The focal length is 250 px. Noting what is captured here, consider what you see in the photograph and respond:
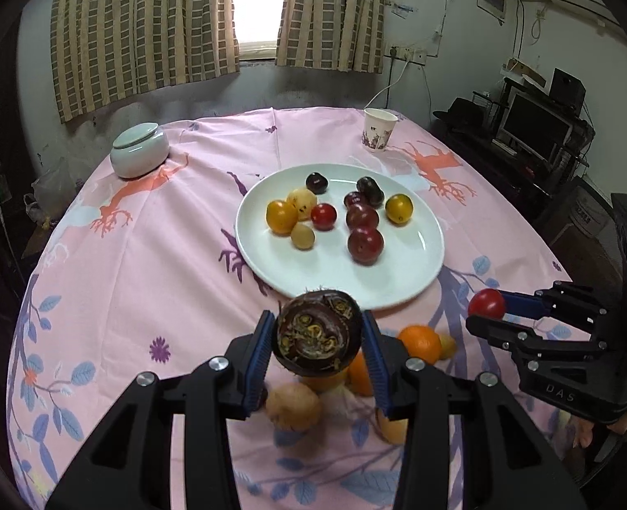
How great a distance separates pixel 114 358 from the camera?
0.186m

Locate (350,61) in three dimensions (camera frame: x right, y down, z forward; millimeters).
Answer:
(148, -784, 800)

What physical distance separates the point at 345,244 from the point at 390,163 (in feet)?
0.846

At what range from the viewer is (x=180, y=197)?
35.2cm

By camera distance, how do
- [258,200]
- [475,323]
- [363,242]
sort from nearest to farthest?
[475,323], [363,242], [258,200]

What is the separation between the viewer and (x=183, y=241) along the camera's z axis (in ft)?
0.976

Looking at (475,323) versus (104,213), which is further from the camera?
(104,213)

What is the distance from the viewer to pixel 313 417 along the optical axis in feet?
0.530

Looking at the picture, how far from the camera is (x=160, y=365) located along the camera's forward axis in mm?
195

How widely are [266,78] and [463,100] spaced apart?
984mm

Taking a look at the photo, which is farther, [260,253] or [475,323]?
[260,253]

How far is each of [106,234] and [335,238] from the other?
350 mm

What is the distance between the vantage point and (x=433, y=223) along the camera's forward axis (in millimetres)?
311

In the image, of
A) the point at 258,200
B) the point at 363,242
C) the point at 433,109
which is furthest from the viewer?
the point at 433,109

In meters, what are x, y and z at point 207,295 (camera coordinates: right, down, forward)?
(-0.112, 0.043, 0.249)

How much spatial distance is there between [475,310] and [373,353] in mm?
115

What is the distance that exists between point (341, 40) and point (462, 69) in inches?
31.67

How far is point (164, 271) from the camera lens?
0.871ft

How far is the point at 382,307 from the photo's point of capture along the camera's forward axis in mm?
219

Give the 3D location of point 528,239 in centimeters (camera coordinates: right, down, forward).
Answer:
(38.9, -2.7, 33.6)

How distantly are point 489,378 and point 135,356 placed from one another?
0.918ft

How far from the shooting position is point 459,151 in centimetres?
104.3

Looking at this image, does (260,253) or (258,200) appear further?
(258,200)
